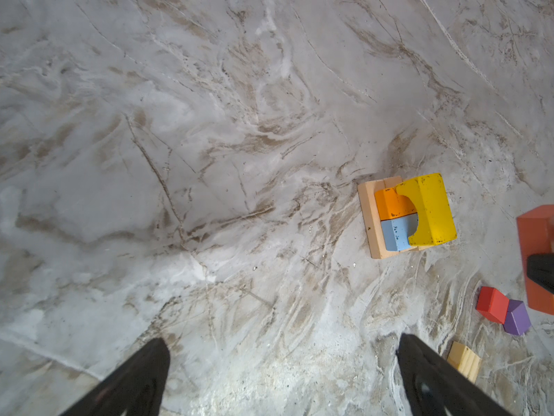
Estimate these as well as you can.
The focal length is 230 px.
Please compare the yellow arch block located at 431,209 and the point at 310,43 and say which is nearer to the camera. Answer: yellow arch block located at 431,209
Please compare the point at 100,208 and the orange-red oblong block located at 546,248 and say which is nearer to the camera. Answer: orange-red oblong block located at 546,248
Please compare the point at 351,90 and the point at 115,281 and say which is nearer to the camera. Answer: point at 115,281
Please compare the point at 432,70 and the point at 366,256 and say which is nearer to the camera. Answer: point at 366,256
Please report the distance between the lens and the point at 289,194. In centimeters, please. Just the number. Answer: 22.8
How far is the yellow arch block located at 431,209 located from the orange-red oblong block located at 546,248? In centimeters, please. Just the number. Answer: 7.4
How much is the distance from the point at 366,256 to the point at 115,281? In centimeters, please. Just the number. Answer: 22.3
